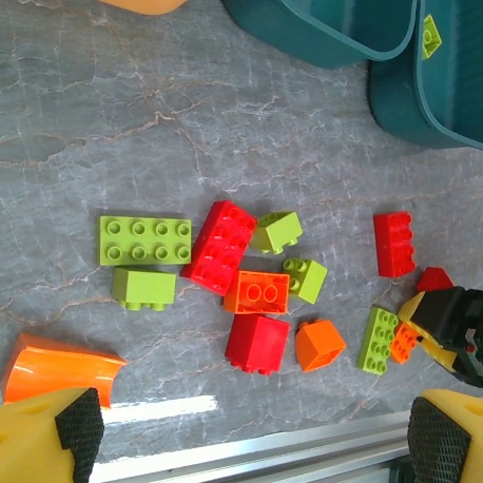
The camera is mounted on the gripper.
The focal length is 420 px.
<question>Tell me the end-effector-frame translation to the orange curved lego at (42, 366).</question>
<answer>left: 11.8 cm, down: 8.4 cm and forward: 10.8 cm</answer>
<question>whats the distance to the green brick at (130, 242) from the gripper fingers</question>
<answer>19.9 cm</answer>
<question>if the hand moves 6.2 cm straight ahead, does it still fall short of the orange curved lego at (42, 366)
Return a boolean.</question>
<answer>true</answer>
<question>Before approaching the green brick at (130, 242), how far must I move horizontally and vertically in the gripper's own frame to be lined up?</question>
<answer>left: 8.2 cm and down: 3.9 cm</answer>
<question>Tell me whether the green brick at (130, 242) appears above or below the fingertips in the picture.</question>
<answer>above</answer>
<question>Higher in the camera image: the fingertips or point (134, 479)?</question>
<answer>the fingertips</answer>
